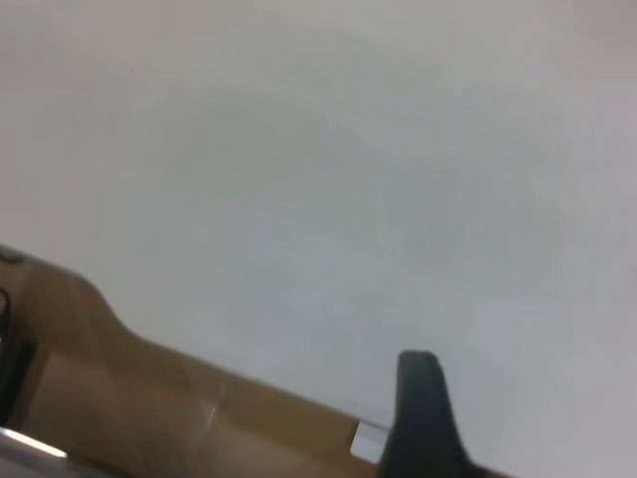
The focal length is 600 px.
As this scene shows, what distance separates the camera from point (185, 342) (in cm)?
40.3

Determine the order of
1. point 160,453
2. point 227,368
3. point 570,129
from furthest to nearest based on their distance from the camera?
1. point 160,453
2. point 570,129
3. point 227,368

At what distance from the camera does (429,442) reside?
91mm

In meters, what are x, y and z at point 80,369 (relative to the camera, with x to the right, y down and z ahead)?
(-0.534, 0.289, 1.400)

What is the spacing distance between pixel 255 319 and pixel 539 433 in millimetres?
201

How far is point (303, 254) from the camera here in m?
0.426

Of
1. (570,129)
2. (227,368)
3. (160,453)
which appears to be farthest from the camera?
(160,453)

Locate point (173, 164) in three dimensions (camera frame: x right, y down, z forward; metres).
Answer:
(-0.101, -0.058, 0.442)

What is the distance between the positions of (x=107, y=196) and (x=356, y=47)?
223 mm

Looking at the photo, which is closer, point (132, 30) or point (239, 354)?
point (239, 354)

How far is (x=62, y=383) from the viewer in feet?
4.571

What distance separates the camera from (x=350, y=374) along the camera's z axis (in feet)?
1.319

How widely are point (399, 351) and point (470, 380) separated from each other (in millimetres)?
50

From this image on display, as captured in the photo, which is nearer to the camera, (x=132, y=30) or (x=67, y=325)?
(x=132, y=30)

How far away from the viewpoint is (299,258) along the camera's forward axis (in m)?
0.425

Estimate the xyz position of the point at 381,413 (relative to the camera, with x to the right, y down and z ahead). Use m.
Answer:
(0.045, 0.111, 0.396)

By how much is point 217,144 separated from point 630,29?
349mm

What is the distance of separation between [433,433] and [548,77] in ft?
1.479

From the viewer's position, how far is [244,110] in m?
0.459

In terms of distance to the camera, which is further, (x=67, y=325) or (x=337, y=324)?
(x=67, y=325)

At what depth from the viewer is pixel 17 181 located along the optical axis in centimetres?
43.2

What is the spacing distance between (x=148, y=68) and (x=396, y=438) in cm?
42.9

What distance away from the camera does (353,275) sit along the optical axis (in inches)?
16.66
